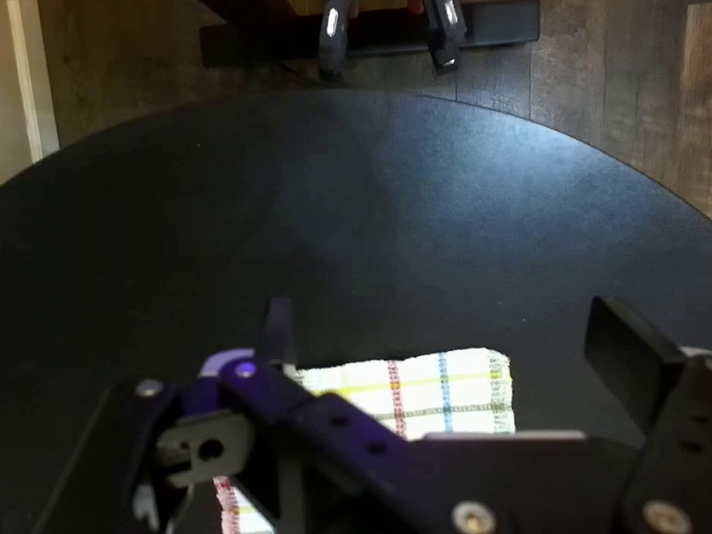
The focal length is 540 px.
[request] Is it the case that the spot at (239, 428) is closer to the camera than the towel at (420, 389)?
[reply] Yes.
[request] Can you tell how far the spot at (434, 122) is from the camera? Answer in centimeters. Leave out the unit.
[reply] 44.8
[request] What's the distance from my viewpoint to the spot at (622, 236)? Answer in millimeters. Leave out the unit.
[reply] 451
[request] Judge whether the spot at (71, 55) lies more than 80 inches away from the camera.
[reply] No.
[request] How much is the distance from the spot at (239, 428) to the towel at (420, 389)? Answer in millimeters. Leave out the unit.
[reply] 392
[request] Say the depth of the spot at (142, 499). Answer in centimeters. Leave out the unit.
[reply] 8.1
